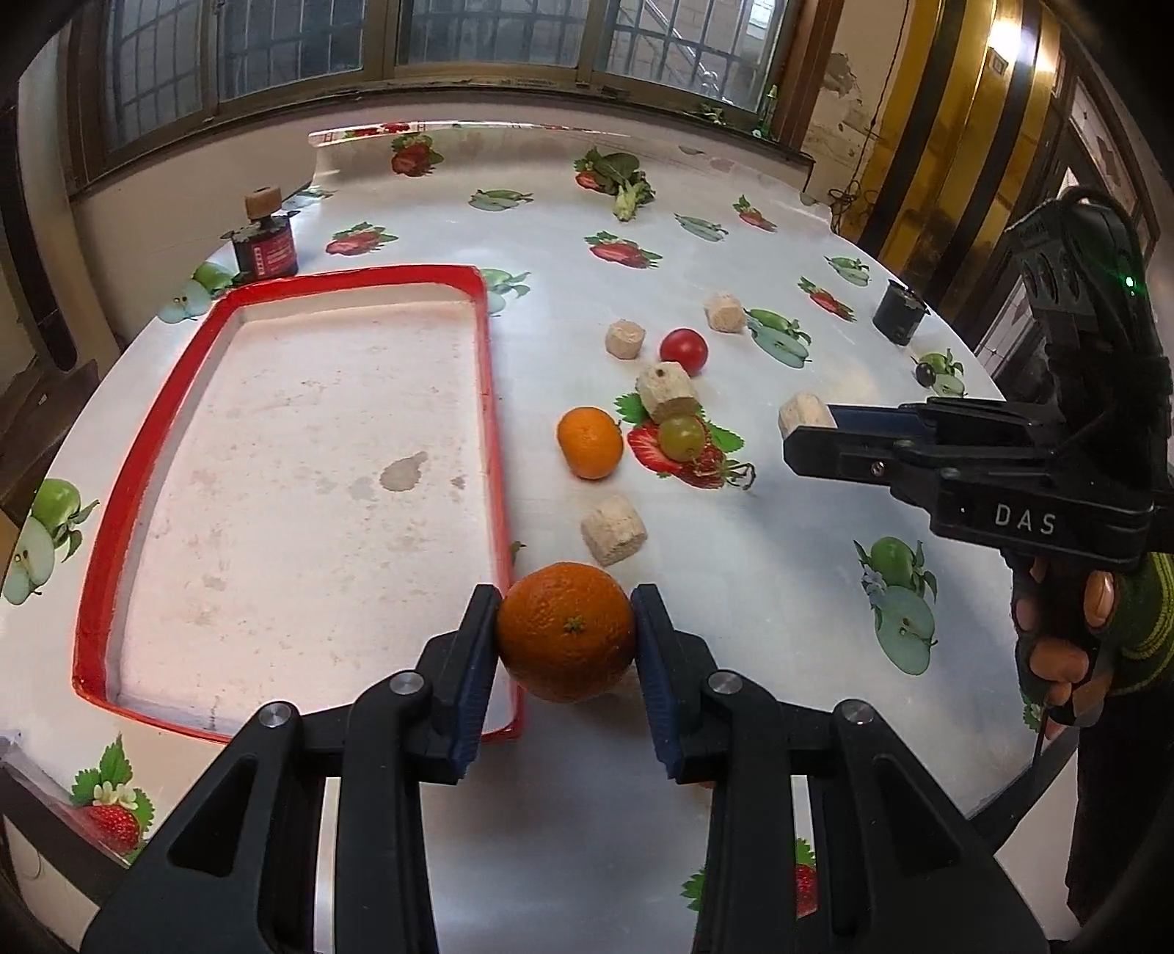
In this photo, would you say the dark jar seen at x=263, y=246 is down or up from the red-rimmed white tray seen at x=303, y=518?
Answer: up
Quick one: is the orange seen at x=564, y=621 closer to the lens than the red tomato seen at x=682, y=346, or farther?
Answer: closer
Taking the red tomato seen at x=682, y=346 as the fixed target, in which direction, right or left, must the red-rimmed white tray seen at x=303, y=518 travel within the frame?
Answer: right
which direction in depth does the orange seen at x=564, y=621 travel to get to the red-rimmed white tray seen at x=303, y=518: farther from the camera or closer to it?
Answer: farther
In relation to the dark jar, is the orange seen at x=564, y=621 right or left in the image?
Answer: right
